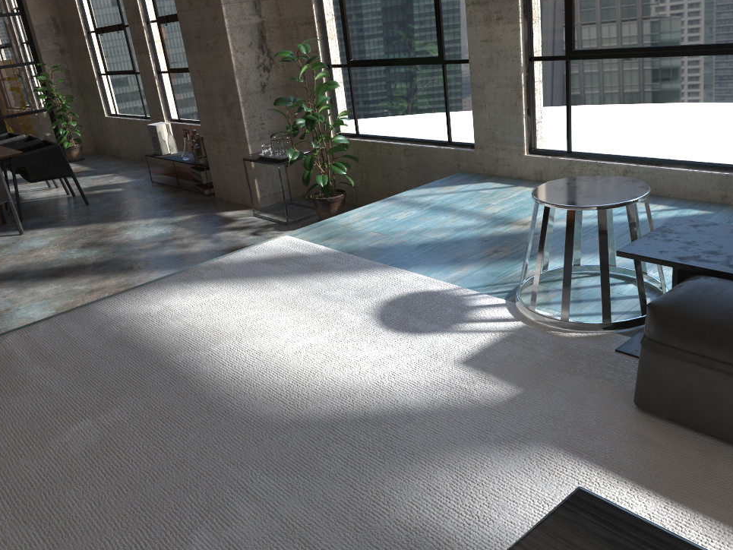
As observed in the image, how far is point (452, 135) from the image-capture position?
17.3ft

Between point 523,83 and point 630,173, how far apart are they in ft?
3.17

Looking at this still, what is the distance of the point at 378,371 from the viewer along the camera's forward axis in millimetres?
2486

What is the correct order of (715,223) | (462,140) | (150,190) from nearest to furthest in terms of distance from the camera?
(715,223)
(462,140)
(150,190)

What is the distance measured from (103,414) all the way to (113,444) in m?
0.22

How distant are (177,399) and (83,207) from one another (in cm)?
596

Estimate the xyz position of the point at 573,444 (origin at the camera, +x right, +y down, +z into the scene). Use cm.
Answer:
(60, 49, 196)

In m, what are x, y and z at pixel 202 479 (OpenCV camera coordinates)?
(-0.49, 0.61, 2.02)

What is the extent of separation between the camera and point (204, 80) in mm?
6691

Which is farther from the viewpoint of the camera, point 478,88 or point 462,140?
point 462,140

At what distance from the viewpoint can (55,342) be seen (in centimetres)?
312

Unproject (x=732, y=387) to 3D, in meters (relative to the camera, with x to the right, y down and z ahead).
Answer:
(0.99, 0.30, 1.81)

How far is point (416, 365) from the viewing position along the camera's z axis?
2.50 metres

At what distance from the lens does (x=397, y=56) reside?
544 cm

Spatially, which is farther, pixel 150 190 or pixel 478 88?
pixel 150 190

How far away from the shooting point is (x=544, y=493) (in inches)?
70.4

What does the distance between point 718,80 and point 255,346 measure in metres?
2.86

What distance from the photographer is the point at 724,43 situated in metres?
3.55

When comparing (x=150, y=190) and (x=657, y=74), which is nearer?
(x=657, y=74)

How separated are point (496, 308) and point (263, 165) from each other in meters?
4.25

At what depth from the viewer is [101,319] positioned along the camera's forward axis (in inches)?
130

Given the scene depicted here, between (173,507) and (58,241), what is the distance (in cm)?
525

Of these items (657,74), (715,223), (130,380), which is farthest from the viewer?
(657,74)
